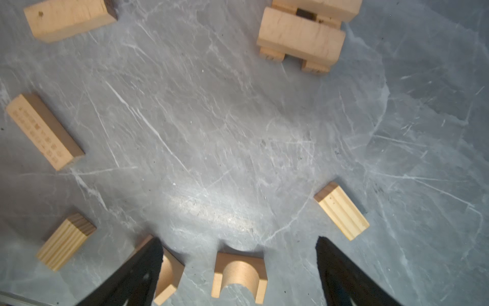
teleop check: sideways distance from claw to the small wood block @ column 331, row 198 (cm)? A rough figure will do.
right: 10cm

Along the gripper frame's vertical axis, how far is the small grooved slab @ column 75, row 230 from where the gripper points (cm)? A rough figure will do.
down: 8cm

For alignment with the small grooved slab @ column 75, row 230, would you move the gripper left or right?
left

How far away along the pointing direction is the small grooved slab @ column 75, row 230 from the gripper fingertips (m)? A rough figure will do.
0.07m

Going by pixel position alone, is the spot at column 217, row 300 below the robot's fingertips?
yes

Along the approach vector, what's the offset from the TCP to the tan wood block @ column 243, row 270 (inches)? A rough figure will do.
2in

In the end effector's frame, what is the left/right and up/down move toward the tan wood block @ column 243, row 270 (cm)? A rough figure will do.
right: 1cm and down: 12cm

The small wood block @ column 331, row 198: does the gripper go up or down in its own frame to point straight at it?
down

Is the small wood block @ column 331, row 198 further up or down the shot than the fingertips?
up

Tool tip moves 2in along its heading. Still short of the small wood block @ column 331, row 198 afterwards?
yes

